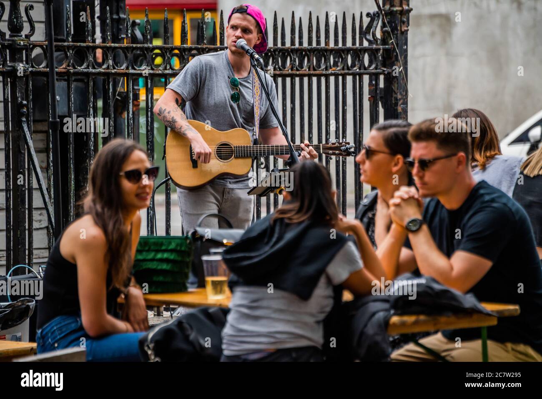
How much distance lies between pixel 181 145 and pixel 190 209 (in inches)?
19.9

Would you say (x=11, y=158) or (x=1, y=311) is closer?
(x=1, y=311)

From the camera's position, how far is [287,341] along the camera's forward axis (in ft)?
18.6

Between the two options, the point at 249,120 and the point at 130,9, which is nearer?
the point at 249,120

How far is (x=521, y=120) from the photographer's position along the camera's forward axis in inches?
1186

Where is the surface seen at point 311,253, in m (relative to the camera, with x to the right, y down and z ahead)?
(0.16, 0.21, 5.70)

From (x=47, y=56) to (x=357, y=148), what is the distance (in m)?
3.73

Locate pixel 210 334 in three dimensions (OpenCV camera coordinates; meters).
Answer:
(-0.26, 0.58, 6.26)

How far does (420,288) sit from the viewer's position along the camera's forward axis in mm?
5523

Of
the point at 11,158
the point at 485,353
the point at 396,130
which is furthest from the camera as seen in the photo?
the point at 11,158

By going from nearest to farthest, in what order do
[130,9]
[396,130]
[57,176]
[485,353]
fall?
[485,353] < [396,130] < [57,176] < [130,9]

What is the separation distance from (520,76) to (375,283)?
78.6 ft

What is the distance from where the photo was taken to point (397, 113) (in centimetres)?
1405

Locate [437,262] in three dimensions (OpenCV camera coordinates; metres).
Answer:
(0.70, 0.27, 6.16)

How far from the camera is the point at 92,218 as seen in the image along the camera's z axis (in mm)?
6434

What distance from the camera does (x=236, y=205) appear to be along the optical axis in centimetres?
1063

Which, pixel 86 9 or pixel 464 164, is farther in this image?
pixel 86 9

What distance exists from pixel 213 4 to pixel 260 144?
21837 mm

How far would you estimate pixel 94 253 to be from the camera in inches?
246

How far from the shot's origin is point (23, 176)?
12.0 meters

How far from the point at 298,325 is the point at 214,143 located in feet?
16.4

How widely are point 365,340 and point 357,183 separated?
890 centimetres

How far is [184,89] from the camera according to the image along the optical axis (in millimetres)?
10289
